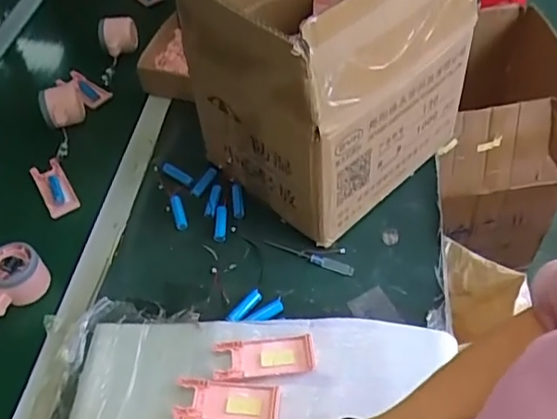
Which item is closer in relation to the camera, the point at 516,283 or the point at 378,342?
the point at 378,342

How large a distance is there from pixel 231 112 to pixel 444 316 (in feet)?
1.08

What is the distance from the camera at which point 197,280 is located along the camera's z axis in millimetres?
673

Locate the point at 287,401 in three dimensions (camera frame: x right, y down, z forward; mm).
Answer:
(9, 196, 573)

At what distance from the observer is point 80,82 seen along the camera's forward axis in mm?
893

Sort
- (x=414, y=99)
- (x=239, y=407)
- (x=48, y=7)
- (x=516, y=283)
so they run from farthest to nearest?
(x=48, y=7) > (x=516, y=283) > (x=414, y=99) > (x=239, y=407)

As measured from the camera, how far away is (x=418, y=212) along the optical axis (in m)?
0.71

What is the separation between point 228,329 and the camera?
23.56 inches

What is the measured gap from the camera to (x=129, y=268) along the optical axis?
679 millimetres

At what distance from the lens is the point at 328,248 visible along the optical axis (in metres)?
0.69

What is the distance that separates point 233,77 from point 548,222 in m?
1.05

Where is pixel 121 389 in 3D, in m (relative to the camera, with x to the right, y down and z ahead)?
(-0.159, 0.182, 0.568)

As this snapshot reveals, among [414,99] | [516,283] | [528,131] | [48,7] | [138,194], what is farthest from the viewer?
[48,7]

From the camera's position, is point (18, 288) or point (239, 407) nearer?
point (239, 407)

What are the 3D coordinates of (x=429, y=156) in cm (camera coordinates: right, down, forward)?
(20.3, -7.1, 75.2)

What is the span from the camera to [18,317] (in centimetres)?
64.2

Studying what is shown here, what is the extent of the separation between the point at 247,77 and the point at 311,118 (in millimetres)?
88

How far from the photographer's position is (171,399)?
0.56 meters

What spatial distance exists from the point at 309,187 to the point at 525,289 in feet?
1.45

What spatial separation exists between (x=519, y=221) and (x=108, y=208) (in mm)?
993

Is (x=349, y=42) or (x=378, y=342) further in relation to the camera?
(x=378, y=342)

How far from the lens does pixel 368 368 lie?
0.59 meters

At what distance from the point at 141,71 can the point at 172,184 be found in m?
0.21
